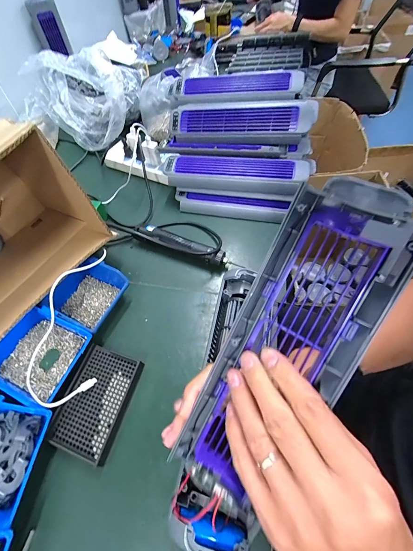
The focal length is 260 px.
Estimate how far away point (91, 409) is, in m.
0.38
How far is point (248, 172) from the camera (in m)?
0.54
